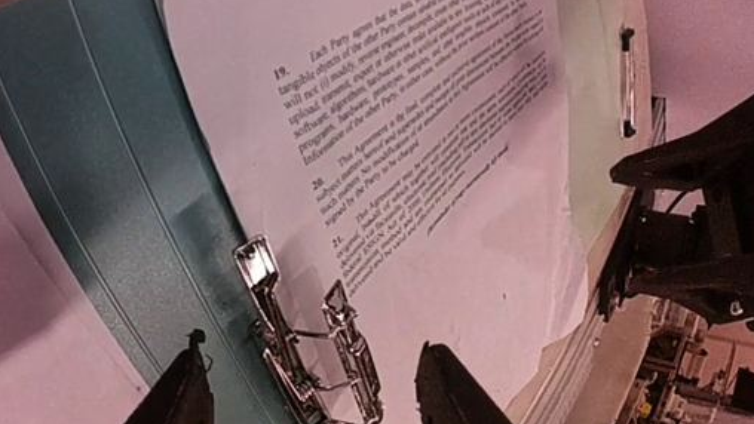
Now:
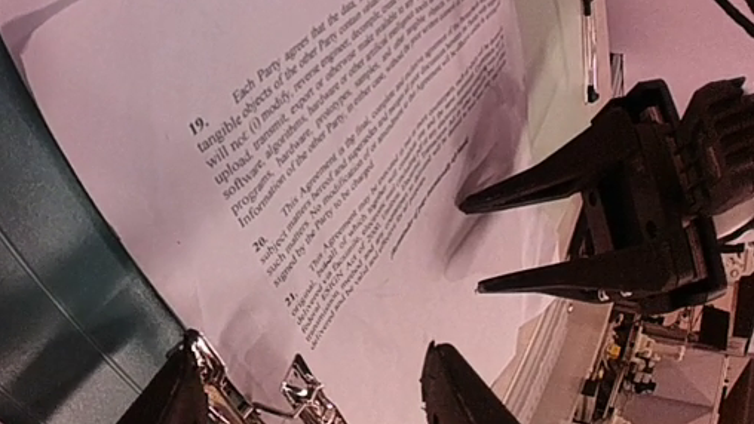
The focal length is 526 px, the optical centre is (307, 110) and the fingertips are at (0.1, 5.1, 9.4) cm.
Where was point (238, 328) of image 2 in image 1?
[291, 253]
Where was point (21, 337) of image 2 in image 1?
[116, 214]
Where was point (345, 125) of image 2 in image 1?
[396, 102]
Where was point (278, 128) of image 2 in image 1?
[342, 90]
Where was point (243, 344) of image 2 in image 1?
[293, 270]
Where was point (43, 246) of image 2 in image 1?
[147, 140]
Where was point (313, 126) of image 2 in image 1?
[371, 97]
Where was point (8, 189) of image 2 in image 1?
[130, 90]
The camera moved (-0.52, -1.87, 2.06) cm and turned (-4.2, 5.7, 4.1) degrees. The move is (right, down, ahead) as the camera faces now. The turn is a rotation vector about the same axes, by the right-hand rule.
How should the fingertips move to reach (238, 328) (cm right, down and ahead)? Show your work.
In image 1: (291, 253)
Lens distortion: too large to triangulate
Estimated depth ≈ 12.0 cm
Right of the camera ≈ -1.7 cm
Down from the camera ≈ 5.3 cm
From the fingertips = (right, down, depth) - fingertips = (-1.7, 5.3, 12.0) - (0.1, 5.1, 9.4) = (-1.8, 0.2, 2.6) cm
Would the fingertips close on that exact spot? no
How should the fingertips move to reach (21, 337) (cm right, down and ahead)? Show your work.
In image 1: (116, 214)
Lens distortion: too large to triangulate
Estimated depth ≈ 8.0 cm
Right of the camera ≈ -5.2 cm
Down from the camera ≈ 4.1 cm
From the fingertips = (right, down, depth) - fingertips = (-5.2, 4.1, 8.0) - (0.1, 5.1, 9.4) = (-5.3, -1.0, -1.4) cm
Would the fingertips close on that exact spot? no
